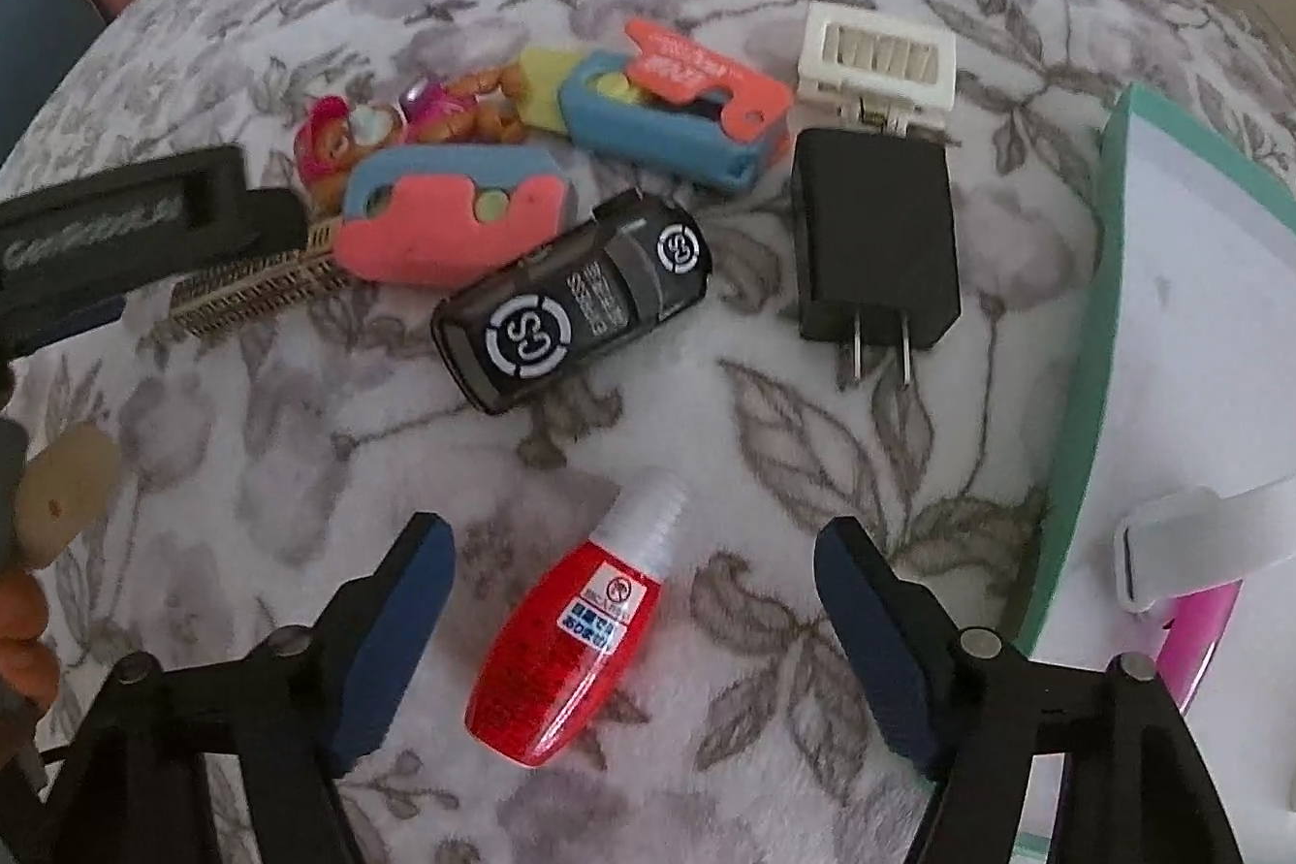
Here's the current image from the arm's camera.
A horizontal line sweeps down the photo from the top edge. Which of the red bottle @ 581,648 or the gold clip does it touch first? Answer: the gold clip
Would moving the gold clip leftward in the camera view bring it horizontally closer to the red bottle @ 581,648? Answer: no
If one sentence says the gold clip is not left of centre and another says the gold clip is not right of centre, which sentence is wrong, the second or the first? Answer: the first
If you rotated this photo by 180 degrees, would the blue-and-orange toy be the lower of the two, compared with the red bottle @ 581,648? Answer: yes
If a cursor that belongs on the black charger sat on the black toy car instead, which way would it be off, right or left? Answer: left
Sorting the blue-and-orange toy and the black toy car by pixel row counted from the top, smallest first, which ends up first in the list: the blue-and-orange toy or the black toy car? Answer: the blue-and-orange toy
